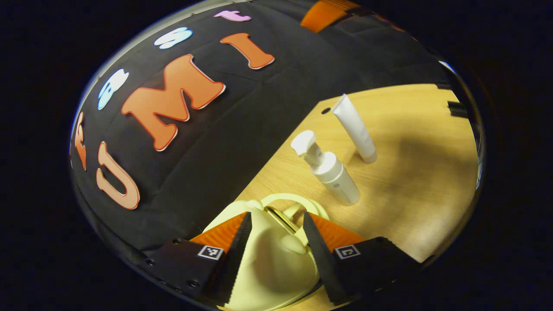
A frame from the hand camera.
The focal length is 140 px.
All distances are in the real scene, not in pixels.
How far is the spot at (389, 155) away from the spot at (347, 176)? 19.3cm
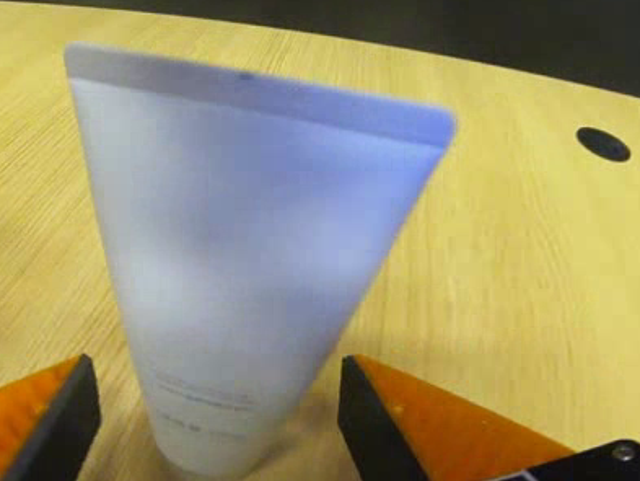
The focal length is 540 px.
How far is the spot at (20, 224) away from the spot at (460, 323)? 24.4cm
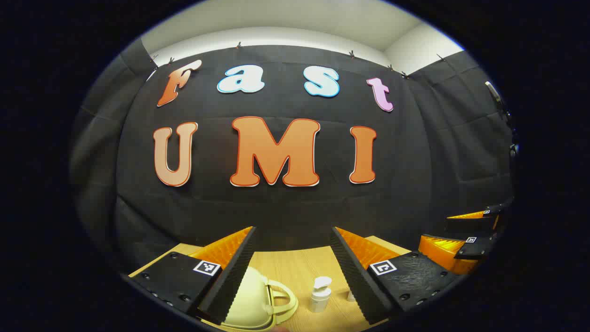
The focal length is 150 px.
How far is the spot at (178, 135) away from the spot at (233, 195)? 46.6cm
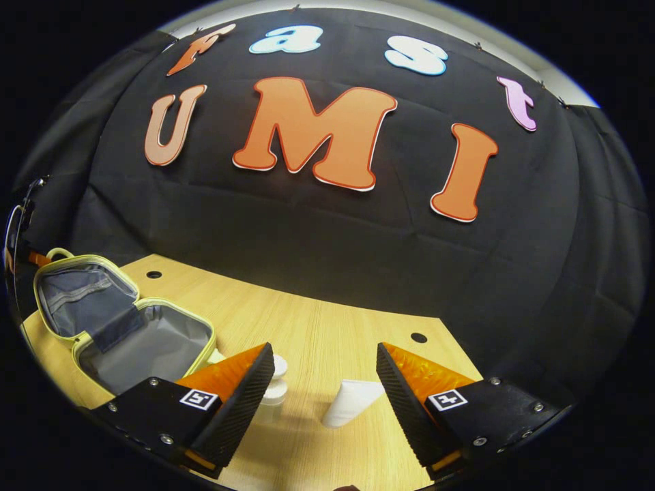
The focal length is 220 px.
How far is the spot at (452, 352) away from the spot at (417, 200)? 50.1cm
